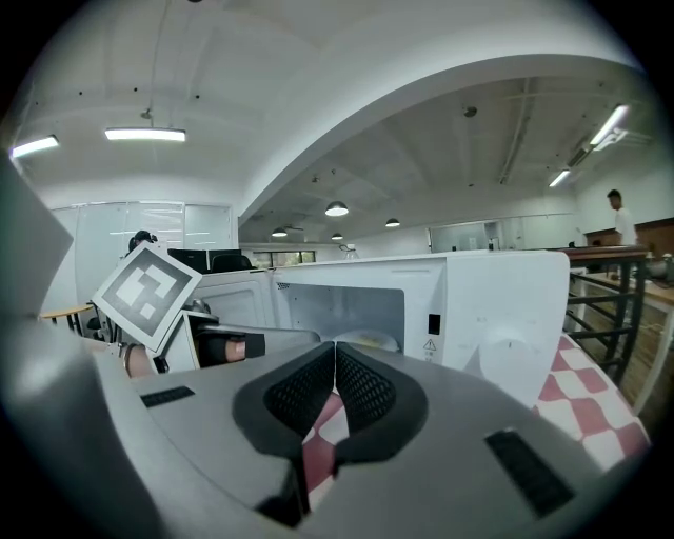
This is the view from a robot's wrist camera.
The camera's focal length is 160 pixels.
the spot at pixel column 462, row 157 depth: 112.2 in
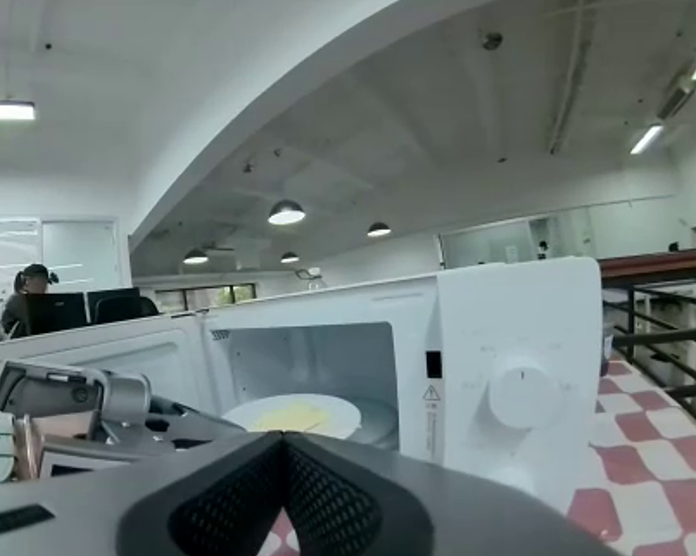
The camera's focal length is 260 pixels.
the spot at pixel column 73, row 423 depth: 3.0 in
